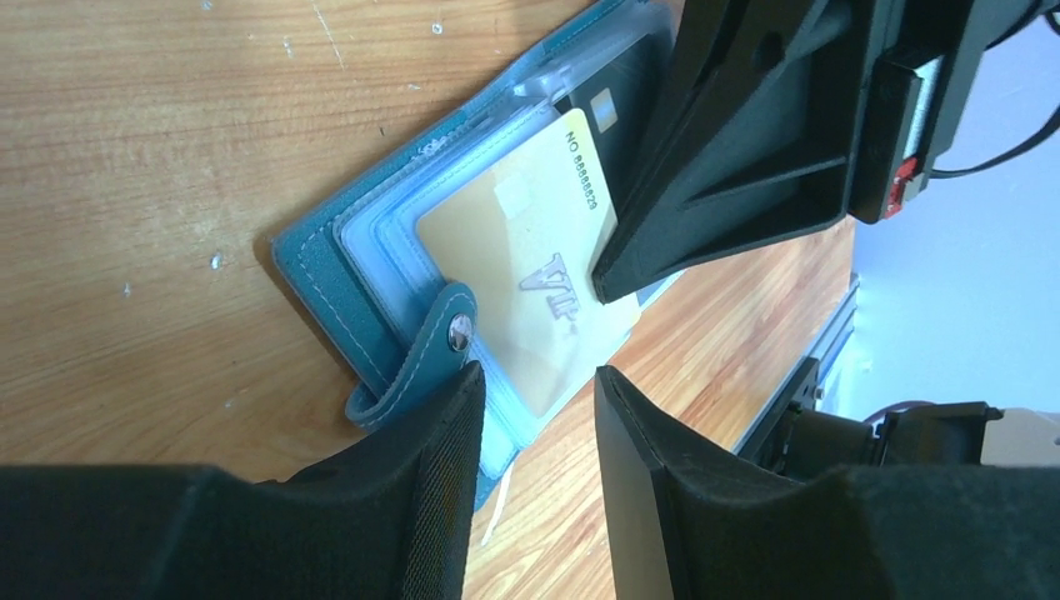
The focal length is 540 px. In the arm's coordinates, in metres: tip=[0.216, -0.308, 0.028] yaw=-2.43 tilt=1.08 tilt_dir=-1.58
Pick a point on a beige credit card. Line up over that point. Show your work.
Beige credit card: pixel (516, 234)
Spot straight below the gripper: (509, 365)
Gap right in the picture ≈ -0.002 m
Gap up in the picture ≈ 0.037 m
Picture right, in the arm's axes = (cos(yaw), sin(yaw)) = (cos(-2.43), sin(-2.43)) = (-0.757, -0.653)
Picture up, in the arm's axes = (-sin(yaw), cos(yaw)) = (0.653, -0.757)
Move = gap right × picture right + gap up × picture up = -0.002 × (-0.757, -0.653) + 0.037 × (0.653, -0.757) = (0.026, -0.027) m
New position = tip + move = (0.216, -0.308) + (0.026, -0.027) = (0.242, -0.335) m
Length of the move = √(0.026² + (-0.027)²) = 0.037 m
Lined up already (within 0.02 m)? 0.037 ≥ 0.02, so no
